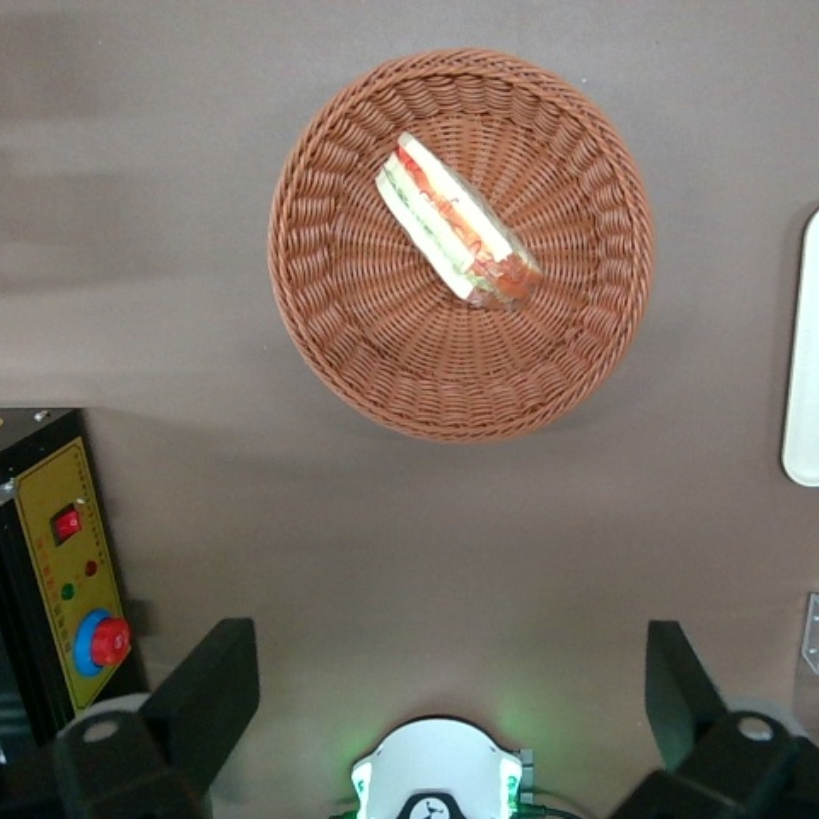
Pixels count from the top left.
Compared with the basket located at [335, 331], is the sandwich the object that calls for a narrower grip from the robot hand?
=> Yes.
If the sandwich were tagged 'large' and the basket located at [335, 331] tagged 'small', would the tags be wrong?
=> Yes.
